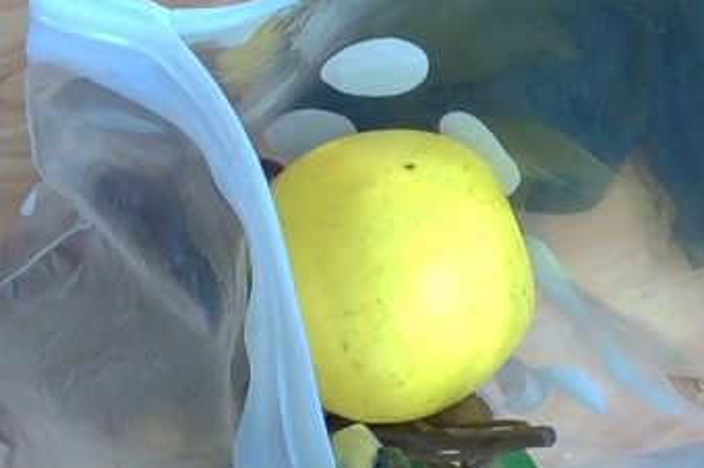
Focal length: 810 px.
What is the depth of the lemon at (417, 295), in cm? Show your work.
True span ≈ 7.0 cm
Endpoints: (378, 131), (445, 408)
Span in the image = √((445 − 378)² + (408 − 131)²) = 285 px
Depth = focal length × true span ÷ span in the image = 810 × 7.0 ÷ 285 = 19.9 cm
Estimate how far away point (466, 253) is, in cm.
18.9
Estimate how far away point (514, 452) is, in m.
0.221
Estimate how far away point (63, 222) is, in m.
0.310
